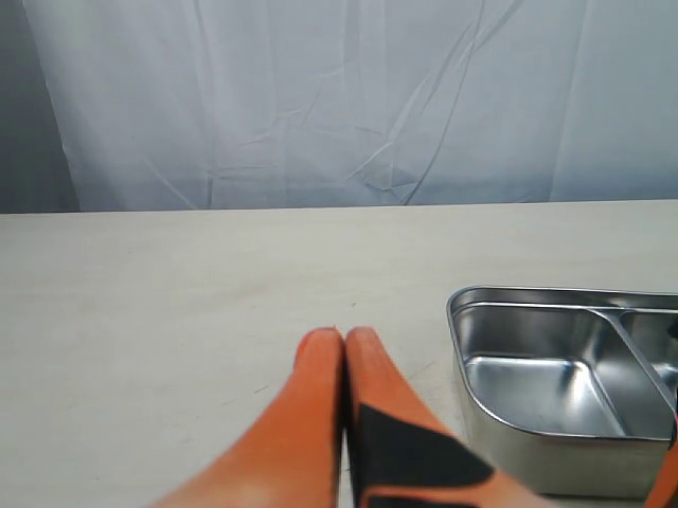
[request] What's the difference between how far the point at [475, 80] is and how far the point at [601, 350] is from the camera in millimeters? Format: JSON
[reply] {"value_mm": 304}
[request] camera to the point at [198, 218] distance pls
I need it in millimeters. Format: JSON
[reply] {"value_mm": 679}
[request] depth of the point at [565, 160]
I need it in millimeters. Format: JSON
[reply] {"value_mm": 784}
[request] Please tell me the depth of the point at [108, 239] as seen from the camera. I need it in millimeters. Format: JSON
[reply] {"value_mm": 619}
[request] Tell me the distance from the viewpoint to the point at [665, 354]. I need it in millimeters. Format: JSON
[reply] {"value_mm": 416}
